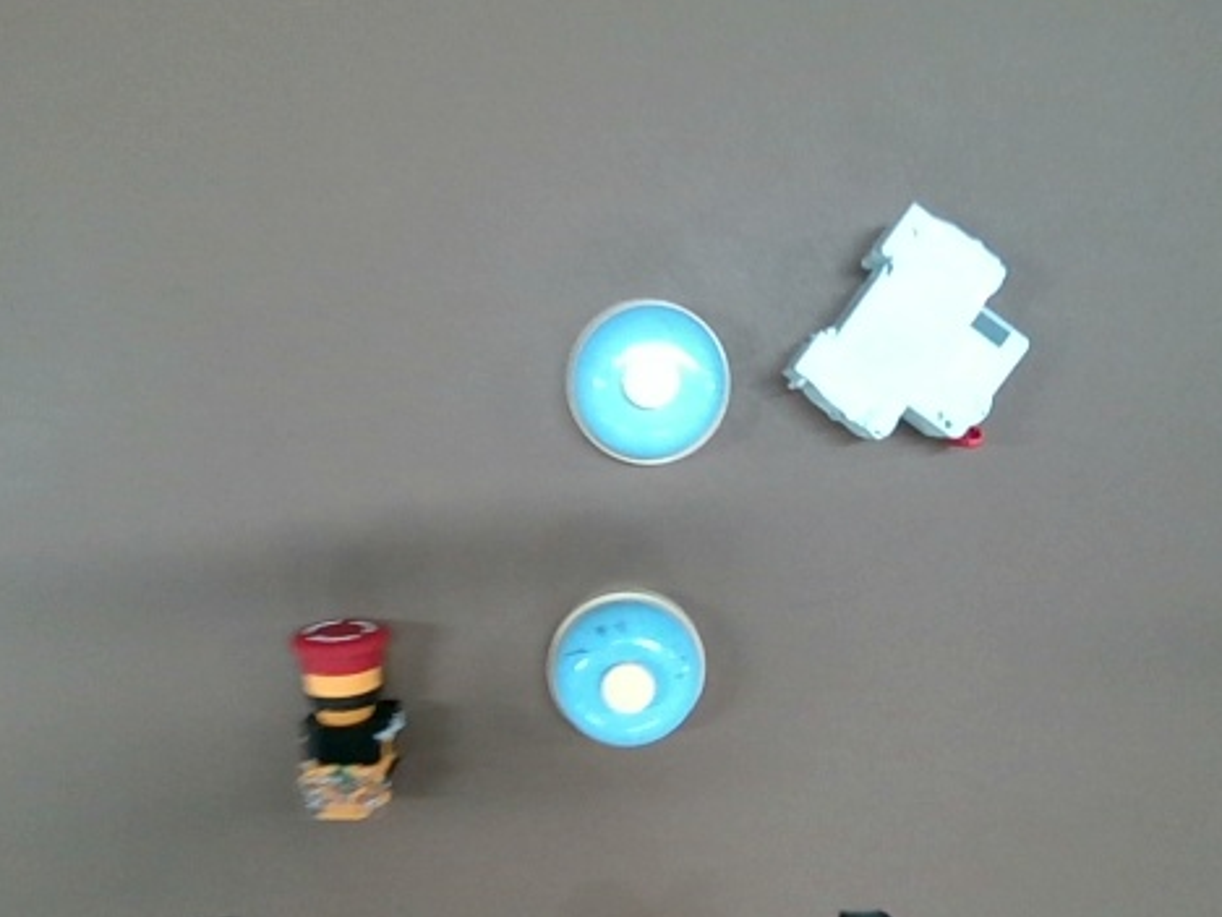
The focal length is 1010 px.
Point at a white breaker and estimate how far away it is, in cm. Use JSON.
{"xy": [917, 351], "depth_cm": 37.1}
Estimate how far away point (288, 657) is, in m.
0.427
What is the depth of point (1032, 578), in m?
0.415
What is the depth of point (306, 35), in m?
0.390
